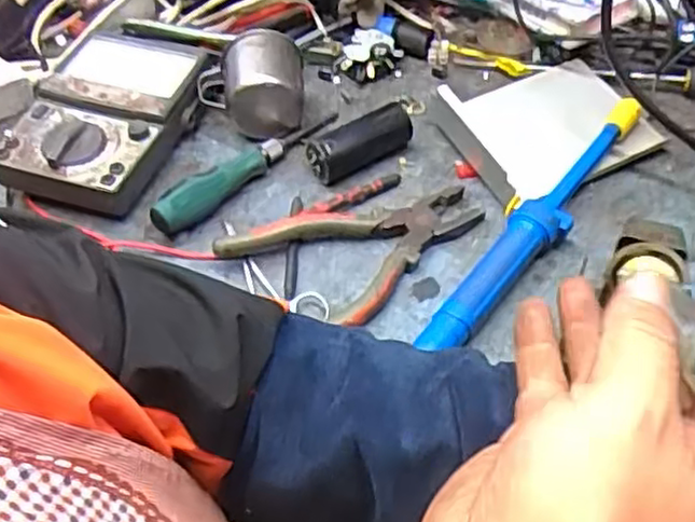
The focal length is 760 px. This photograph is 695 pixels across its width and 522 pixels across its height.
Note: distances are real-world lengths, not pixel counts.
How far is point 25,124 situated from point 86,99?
0.051m

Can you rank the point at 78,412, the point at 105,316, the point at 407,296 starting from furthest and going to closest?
the point at 407,296
the point at 105,316
the point at 78,412

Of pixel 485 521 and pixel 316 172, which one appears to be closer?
pixel 485 521

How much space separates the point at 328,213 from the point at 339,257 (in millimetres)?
35

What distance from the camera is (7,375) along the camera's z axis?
25.6 cm

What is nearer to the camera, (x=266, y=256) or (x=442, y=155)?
(x=266, y=256)

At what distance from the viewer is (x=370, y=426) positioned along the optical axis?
332 millimetres

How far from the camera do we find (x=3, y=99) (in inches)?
25.86

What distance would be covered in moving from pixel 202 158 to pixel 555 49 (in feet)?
1.087

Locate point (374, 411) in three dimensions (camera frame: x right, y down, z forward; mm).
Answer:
(12, 67, 337)

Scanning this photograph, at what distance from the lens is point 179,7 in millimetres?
748

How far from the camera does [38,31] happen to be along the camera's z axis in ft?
2.402

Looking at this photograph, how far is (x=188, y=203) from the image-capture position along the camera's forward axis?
56.3 centimetres

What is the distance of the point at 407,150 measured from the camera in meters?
0.631

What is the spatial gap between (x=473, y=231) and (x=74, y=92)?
1.109ft

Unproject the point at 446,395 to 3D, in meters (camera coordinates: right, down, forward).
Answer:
(0.044, 0.060, 0.338)

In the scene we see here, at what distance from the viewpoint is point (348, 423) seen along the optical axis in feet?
1.110

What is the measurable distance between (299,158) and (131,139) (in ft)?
0.439

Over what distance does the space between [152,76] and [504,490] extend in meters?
0.551

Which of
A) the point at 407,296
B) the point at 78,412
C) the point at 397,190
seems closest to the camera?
the point at 78,412

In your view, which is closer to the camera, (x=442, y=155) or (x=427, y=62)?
(x=442, y=155)

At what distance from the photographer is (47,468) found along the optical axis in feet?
0.854

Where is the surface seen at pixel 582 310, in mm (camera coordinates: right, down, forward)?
(100, 21, 320)
